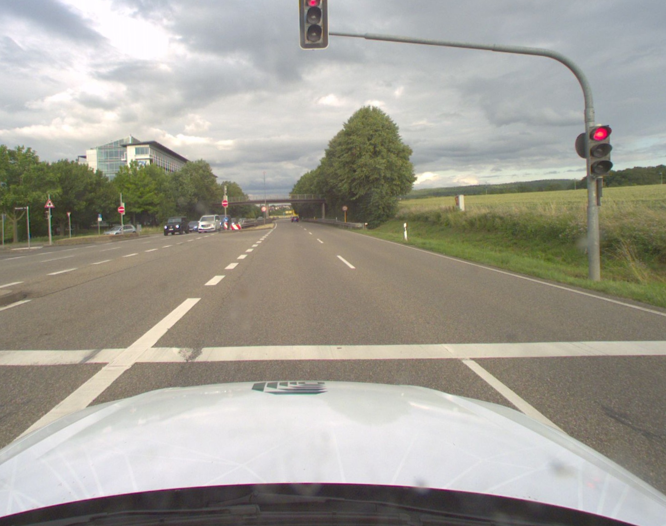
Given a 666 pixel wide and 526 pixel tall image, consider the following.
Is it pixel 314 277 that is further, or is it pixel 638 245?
pixel 638 245

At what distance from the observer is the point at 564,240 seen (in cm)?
1733

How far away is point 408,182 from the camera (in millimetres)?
46976

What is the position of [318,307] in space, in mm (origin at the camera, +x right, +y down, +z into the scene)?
(-274, 708, 7447)

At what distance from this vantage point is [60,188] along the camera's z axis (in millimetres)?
47902

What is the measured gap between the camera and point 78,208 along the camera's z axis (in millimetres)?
52241

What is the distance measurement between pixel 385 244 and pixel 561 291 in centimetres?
1401

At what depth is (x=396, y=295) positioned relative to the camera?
872 cm

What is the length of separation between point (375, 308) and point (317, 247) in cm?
1374

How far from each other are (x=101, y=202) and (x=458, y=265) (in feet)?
176

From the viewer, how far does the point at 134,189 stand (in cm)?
7291

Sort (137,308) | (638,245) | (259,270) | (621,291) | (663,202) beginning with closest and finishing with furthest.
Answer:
(137,308)
(621,291)
(259,270)
(638,245)
(663,202)

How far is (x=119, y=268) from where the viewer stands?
1315 centimetres

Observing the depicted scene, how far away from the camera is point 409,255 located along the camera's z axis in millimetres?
16945

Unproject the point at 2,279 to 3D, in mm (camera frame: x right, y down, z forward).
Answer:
(-9557, 494, 11978)

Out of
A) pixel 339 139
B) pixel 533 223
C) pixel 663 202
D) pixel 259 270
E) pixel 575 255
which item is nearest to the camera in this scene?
pixel 259 270

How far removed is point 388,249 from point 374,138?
1199 inches

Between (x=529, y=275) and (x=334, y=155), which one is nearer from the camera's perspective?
(x=529, y=275)

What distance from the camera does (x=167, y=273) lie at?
11952 millimetres

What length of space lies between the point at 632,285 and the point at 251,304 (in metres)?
7.10

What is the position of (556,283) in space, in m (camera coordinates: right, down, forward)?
(4.66, 0.38, 10.15)

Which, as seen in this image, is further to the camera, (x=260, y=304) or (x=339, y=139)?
(x=339, y=139)

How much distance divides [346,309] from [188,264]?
8626 mm
